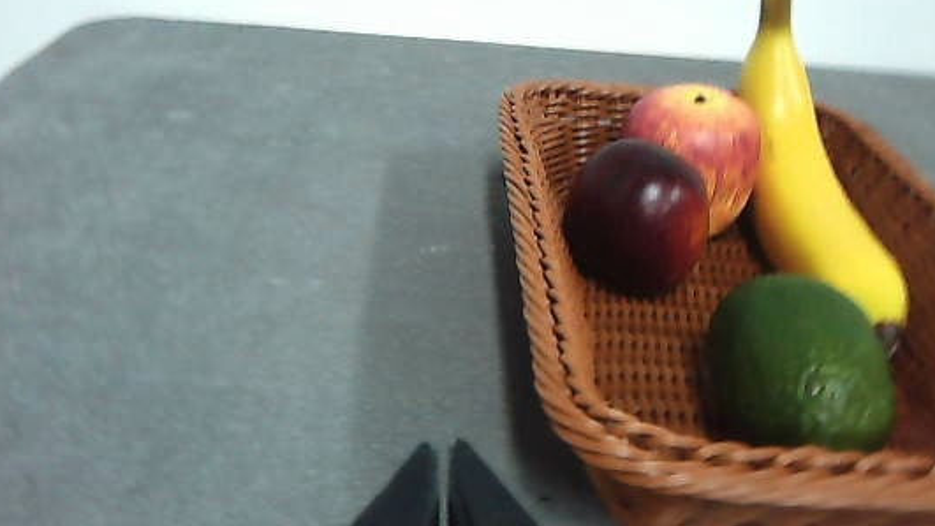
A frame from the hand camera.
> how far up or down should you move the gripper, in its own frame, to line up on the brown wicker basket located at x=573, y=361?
Move 3.3 cm down.
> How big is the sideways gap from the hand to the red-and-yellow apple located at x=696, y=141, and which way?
Approximately 11.3 cm right.
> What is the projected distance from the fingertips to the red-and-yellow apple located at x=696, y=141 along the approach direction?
Something like 25.6 cm.
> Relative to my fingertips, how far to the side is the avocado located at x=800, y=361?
Maybe 11.1 cm right.
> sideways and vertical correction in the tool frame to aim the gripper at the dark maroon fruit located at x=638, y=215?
It's 7.9 cm right and 2.2 cm down in the gripper's frame.
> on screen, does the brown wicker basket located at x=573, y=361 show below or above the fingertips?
The brown wicker basket located at x=573, y=361 appears above the fingertips in the image.
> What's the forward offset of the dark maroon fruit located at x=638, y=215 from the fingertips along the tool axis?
Still 21.3 cm.
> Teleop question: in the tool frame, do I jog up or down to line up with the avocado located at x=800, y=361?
To aim directly at the avocado located at x=800, y=361, the end effector must shift, in its own frame, down.
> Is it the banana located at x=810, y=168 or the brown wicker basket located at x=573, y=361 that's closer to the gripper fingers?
The brown wicker basket is the nearer one.
